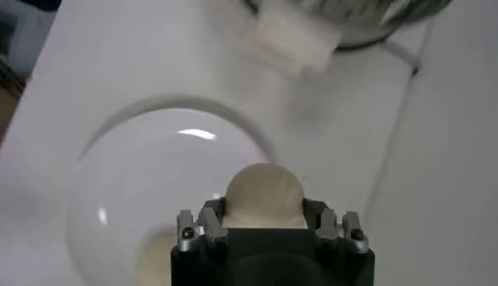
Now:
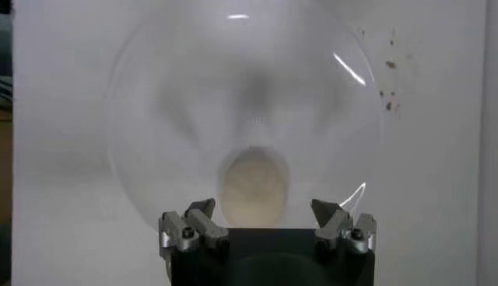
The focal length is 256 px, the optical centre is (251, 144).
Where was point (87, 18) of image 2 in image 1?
[85, 96]
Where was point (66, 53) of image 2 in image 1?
[59, 115]
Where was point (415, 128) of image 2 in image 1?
hidden
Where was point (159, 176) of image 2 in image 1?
[94, 226]
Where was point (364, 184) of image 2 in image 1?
hidden
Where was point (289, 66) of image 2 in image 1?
[221, 174]
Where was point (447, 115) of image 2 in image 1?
hidden
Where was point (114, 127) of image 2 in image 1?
[74, 182]
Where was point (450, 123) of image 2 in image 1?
hidden
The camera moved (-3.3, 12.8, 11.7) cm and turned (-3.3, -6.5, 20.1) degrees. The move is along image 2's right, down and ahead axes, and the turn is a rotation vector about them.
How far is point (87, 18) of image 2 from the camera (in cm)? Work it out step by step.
Match in image 1: (85, 96)
Lens distortion: small
Without the rotation = (85, 96) rotated by (3.3, 6.5, -20.1) degrees = (114, 136)
Disparity in y = 136 − 18 = 118 px
Pixels from centre = 136 − 144 = -8 px
Depth = (focal length × move down − pixels from centre × move ahead) ÷ disparity = (256 × 12.8 − (-8) × 11.7) ÷ 118 = (3276.8 − (-93.6)) ÷ 118 = 3370.4 ÷ 118 = 28.6 cm
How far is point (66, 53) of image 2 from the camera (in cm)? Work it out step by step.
Match in image 1: (59, 115)
Lens distortion: small
Without the rotation = (59, 115) rotated by (3.3, 6.5, -20.1) degrees = (100, 161)
Disparity in y = 161 − 53 = 108 px
Pixels from centre = 161 − 144 = 17 px
Depth = (focal length × move down − pixels from centre × move ahead) ÷ disparity = (256 × 12.8 − 17 × 11.7) ÷ 108 = (3276.8 − 198.9) ÷ 108 = 3077.9 ÷ 108 = 28.5 cm
